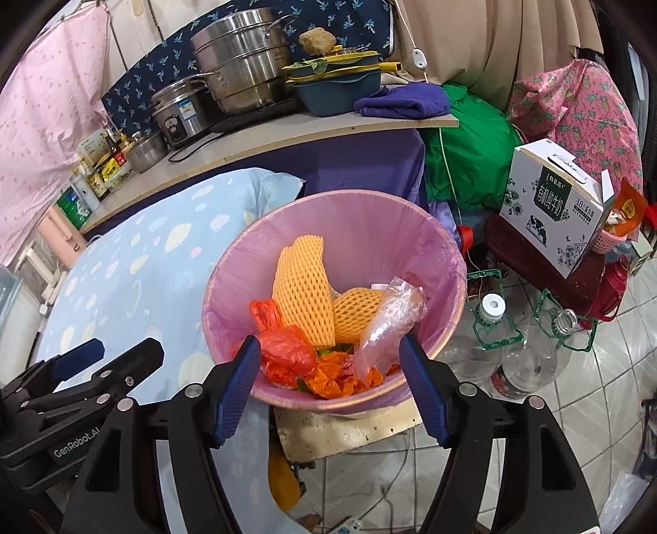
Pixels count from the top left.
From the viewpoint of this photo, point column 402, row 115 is 40.7cm away.
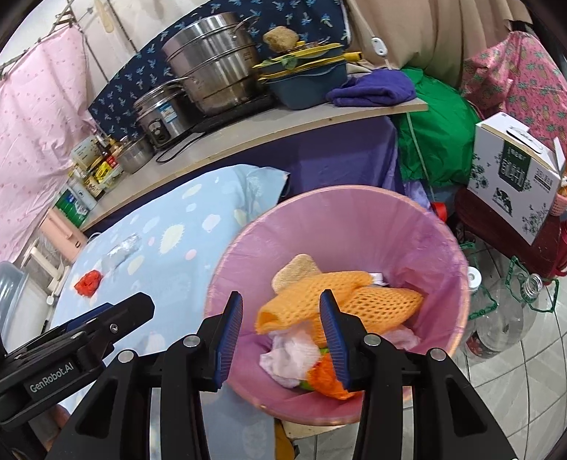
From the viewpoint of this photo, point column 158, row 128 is 72.8cm away.
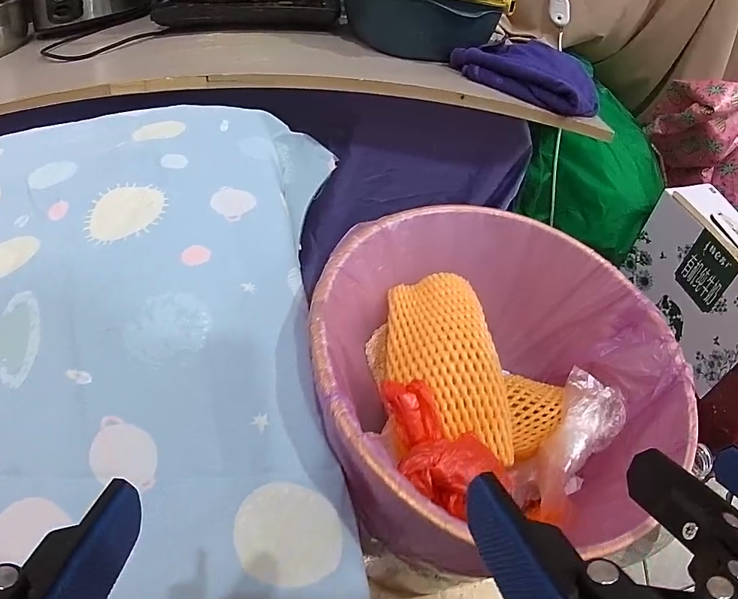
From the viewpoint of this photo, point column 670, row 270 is 65.0cm away.
